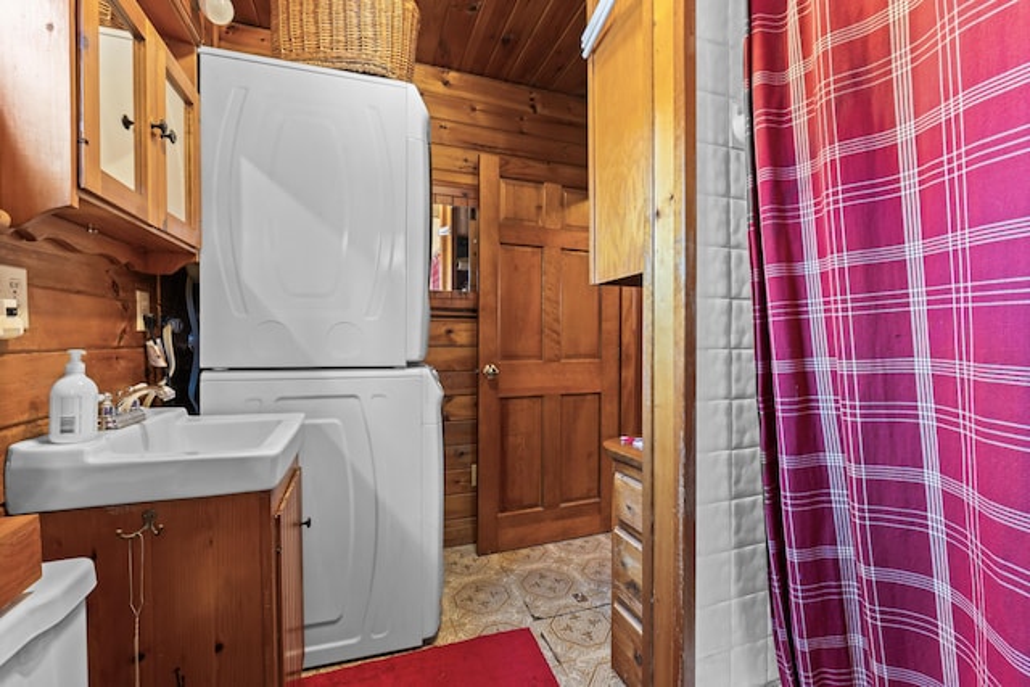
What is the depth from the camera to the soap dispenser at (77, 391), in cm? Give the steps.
Edges: (75, 349), (72, 443)
Real span parallel to the image plane: about 20.0 cm
Apparent span = sqrt((75 - 72)^2 + (443 - 349)^2) = 94 px
Focal length: about 450 px
Depth = focal length * real span / apparent span = 450 * 20.0 / 94 = 95.7 cm
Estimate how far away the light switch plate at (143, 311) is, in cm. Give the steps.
Edges: (142, 290), (143, 332)
Real span parallel to the image plane: about 13.5 cm
Apparent span = sqrt((143 - 142)^2 + (332 - 290)^2) = 42 px
Depth = focal length * real span / apparent span = 450 * 13.5 / 42 = 144.6 cm
